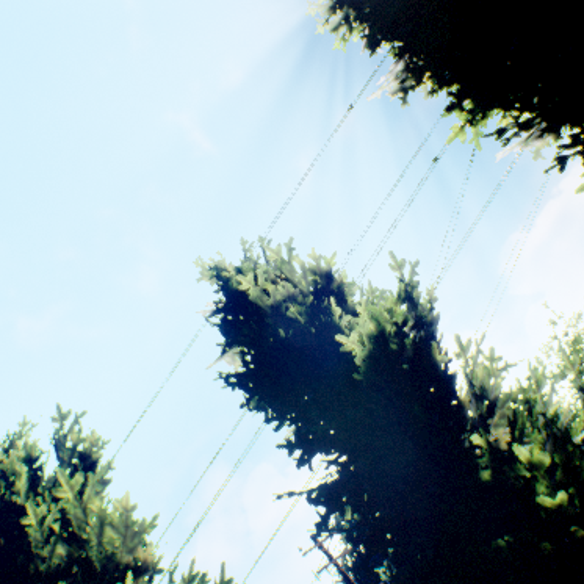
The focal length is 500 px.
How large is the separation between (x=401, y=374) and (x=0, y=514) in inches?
262

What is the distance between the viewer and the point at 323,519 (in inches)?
236

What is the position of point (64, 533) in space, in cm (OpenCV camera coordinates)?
(-332, 349, 816)

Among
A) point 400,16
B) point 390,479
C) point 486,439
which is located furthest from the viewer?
point 400,16

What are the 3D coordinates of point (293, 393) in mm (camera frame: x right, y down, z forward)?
(50, 1262, 6659)

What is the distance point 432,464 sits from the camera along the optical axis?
5.21m

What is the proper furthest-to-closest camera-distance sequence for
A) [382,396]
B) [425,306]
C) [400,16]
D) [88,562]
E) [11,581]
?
[11,581] > [88,562] > [400,16] > [425,306] > [382,396]

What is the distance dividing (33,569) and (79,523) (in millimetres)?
739

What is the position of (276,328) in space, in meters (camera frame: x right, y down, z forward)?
(-0.18, 0.44, 6.78)

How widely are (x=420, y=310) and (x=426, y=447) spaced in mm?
2012

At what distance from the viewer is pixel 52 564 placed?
26.7ft

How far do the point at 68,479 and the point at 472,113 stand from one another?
7.78 metres

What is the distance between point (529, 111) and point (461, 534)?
5.55m

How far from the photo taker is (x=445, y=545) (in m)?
4.62

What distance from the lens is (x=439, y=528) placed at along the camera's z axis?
470cm

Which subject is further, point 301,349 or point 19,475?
point 19,475

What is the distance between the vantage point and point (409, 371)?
5.66m

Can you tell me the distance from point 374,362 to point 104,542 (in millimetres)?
5213

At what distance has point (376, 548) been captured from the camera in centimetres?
549

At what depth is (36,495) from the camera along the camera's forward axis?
9043 millimetres

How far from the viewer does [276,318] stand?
670 cm

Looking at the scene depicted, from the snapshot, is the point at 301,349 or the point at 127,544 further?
the point at 127,544

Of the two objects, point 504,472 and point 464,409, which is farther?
point 464,409
